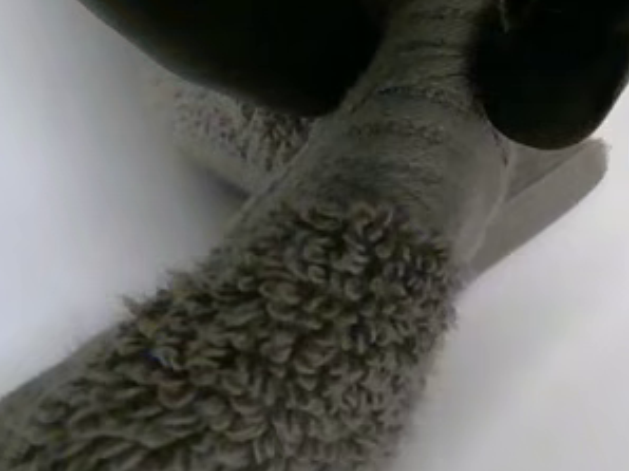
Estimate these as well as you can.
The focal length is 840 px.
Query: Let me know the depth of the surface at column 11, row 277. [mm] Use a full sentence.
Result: The range from the camera to the surface at column 11, row 277 is 262mm.
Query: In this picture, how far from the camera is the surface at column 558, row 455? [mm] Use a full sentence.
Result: From where the picture was taken, the surface at column 558, row 455 is about 317mm away.
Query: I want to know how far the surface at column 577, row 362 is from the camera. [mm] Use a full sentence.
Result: The distance between the lens and the surface at column 577, row 362 is 345mm.
